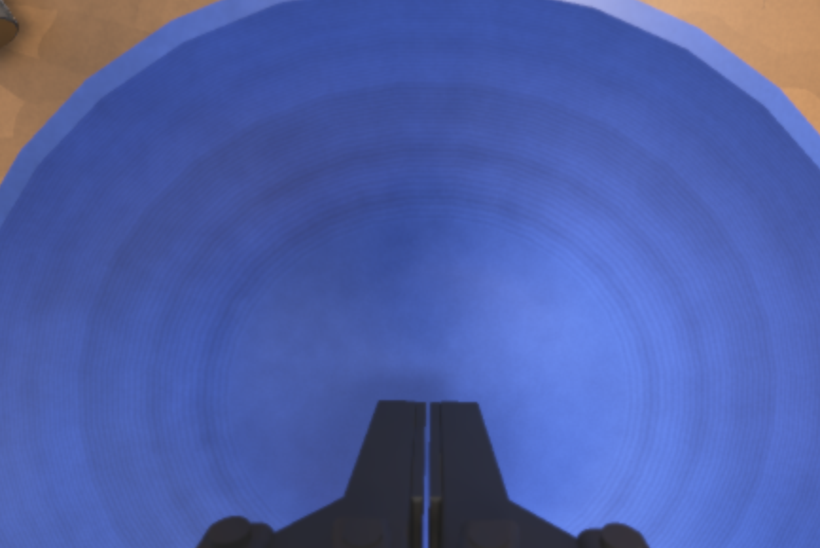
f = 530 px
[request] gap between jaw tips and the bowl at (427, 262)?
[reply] about 1.5 in
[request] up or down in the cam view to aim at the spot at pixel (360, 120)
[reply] up
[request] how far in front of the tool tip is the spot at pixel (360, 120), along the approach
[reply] about 0.6 in
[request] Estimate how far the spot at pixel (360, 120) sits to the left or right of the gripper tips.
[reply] left: 0.5 in
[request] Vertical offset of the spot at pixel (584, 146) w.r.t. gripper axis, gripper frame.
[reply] up: 2.0 in
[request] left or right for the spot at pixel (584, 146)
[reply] right
